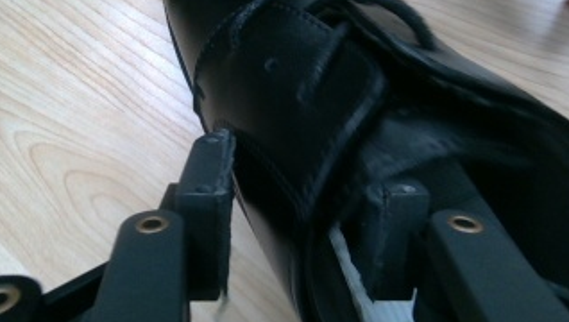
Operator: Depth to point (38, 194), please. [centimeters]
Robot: 19.5 centimeters, roughly.
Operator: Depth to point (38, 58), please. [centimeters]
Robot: 22.2 centimeters, roughly.
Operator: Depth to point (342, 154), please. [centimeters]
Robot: 8.2 centimeters, roughly.
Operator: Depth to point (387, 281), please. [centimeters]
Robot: 8.0 centimeters, roughly.
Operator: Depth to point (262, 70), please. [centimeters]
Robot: 9.7 centimeters, roughly.
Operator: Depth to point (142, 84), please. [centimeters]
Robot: 20.8 centimeters, roughly.
